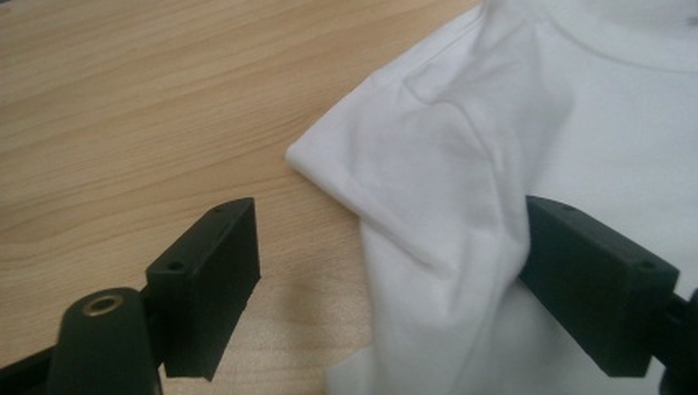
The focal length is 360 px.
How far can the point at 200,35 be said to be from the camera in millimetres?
184

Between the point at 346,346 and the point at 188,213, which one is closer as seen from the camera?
the point at 346,346

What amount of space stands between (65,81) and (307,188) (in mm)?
153

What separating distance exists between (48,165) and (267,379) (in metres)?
0.141

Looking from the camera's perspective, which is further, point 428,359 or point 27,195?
point 27,195

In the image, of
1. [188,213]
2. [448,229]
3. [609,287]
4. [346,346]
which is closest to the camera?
[609,287]

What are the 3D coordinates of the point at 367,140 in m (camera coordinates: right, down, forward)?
(0.006, -0.017, 0.106)

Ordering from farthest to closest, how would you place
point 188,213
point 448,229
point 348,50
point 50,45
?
1. point 50,45
2. point 348,50
3. point 188,213
4. point 448,229

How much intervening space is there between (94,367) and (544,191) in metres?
0.123

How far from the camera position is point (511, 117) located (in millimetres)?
92

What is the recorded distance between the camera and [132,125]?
0.162 metres

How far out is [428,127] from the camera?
0.094 meters

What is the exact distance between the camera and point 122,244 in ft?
0.440

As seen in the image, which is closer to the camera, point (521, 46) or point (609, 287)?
point (609, 287)

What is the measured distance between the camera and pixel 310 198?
5.15 inches

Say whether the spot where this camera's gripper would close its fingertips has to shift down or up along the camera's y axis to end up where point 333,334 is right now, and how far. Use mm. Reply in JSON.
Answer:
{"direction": "down", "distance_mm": 34}

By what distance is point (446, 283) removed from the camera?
0.082 m

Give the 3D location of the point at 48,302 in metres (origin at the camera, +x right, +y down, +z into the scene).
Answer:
(-0.109, 0.038, 0.128)

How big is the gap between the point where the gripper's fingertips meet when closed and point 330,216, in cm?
2.1

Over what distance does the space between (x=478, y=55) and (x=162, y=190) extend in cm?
13.8

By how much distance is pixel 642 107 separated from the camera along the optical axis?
0.126 meters

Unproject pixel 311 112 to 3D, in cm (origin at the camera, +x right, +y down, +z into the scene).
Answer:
(-1.6, -3.5, 14.9)

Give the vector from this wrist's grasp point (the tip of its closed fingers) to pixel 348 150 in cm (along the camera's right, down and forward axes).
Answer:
(-1.0, -2.4, 1.1)

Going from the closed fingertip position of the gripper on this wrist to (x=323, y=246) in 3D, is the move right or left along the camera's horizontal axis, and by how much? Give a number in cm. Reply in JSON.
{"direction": "left", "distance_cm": 1.8}

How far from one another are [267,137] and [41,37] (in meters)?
0.170

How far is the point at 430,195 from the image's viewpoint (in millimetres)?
90
